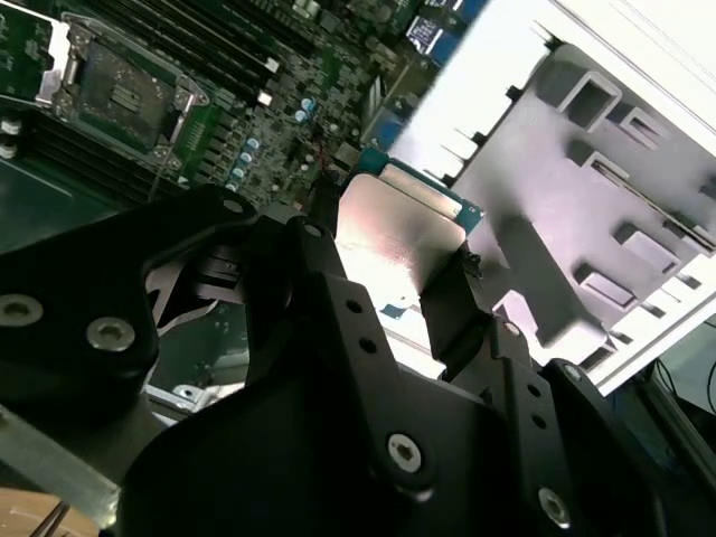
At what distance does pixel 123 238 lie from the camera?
0.266 ft

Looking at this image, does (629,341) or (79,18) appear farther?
(629,341)

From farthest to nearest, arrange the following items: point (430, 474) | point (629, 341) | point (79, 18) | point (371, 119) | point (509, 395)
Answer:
1. point (629, 341)
2. point (79, 18)
3. point (371, 119)
4. point (509, 395)
5. point (430, 474)

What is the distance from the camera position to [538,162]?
1.126 feet

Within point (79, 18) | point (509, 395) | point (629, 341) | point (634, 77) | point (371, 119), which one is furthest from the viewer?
point (629, 341)

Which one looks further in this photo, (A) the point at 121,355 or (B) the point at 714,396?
(B) the point at 714,396

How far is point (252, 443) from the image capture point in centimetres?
6.2

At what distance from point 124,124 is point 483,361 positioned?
318mm

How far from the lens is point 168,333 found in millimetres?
297

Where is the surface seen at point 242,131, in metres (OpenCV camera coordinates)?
(-0.083, -0.098, 0.323)

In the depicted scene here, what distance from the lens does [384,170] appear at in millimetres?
133

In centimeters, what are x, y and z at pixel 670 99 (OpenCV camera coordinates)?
(22.9, -12.2, 32.0)

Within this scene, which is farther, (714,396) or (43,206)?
(714,396)

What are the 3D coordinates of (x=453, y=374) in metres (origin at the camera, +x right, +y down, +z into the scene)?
(0.027, 0.030, 0.122)

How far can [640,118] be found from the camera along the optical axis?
0.987 feet

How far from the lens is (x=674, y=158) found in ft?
1.11

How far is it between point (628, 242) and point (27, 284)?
1.329ft

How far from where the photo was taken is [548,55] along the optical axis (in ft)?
1.01

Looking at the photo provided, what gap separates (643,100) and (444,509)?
36.1 cm

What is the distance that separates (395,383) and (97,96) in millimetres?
335

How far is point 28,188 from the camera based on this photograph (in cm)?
32.7

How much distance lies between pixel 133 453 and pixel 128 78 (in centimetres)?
31.7

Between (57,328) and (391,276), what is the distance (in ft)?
0.35
